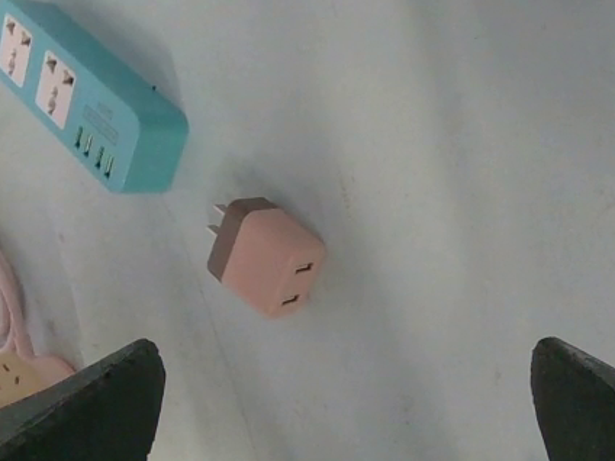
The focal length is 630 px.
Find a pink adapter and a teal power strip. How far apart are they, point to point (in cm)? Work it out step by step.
Pink adapter: at (266, 258), depth ≈ 27.8 cm
Teal power strip: at (90, 92), depth ≈ 33.0 cm
Difference in the image plane ≈ 13.5 cm
Depth difference = 33.0 - 27.8 = 5.2 cm
Straight-line distance = √(difference in the image plane² + depth difference²) = √(13.5² + 5.2²) = 14.5 cm
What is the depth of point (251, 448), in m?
0.340
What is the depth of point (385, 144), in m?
0.264
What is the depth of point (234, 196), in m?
0.321
